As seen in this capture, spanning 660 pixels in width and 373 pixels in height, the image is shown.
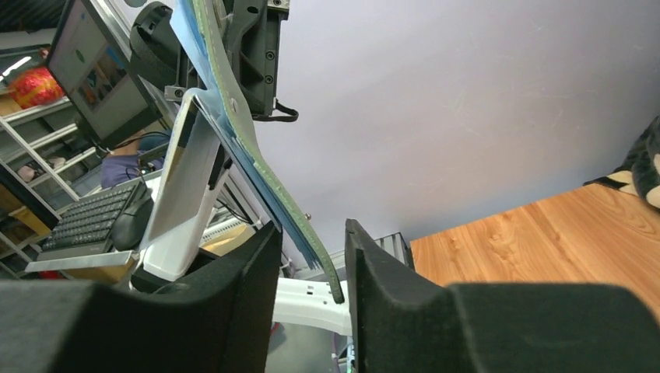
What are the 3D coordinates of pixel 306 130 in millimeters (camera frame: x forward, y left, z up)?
(687, 42, 110)

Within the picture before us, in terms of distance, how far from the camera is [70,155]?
146.94 inches

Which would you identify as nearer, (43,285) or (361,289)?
(43,285)

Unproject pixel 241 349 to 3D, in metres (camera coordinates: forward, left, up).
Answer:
(0.082, 0.021, -0.041)

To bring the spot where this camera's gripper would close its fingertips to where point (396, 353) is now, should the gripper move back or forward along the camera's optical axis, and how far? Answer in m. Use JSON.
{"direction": "back", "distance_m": 0.093}

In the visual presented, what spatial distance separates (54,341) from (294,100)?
65.2 cm

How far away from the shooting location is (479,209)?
29.08 inches

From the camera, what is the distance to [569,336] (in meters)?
0.031

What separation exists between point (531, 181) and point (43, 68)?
4.743 m

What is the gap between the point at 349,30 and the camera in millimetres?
590

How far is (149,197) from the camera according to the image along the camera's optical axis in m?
0.558

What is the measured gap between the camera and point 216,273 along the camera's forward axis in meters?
0.086

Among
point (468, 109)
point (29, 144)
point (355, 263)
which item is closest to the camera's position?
point (355, 263)

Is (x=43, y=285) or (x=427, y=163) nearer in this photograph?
(x=43, y=285)

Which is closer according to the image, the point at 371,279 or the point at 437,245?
the point at 371,279

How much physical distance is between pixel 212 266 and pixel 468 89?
0.639 metres

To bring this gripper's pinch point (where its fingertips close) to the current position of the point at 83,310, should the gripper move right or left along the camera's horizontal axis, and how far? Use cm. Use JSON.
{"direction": "left", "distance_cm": 1.9}

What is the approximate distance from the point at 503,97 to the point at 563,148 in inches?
6.68

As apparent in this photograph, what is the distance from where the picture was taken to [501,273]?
57.3cm

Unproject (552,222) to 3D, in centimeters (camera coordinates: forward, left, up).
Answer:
(61.2, -41.6, -7.1)

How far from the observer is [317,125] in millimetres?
679

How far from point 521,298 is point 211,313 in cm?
5.1

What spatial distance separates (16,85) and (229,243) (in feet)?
13.345

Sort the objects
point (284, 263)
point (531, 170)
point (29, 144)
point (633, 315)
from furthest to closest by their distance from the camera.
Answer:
1. point (29, 144)
2. point (284, 263)
3. point (531, 170)
4. point (633, 315)

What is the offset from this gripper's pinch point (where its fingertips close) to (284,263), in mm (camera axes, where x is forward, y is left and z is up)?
(698, 101, -180)

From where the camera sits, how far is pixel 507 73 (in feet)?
1.977

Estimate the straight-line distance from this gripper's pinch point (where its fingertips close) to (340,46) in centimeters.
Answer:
52.9
